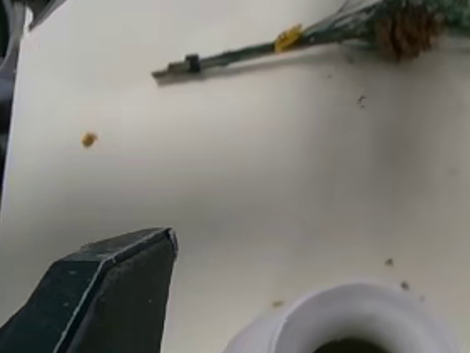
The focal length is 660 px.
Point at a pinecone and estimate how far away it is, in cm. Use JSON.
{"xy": [407, 30], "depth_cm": 38.5}
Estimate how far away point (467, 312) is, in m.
0.320
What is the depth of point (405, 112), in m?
0.387
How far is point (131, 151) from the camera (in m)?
0.339
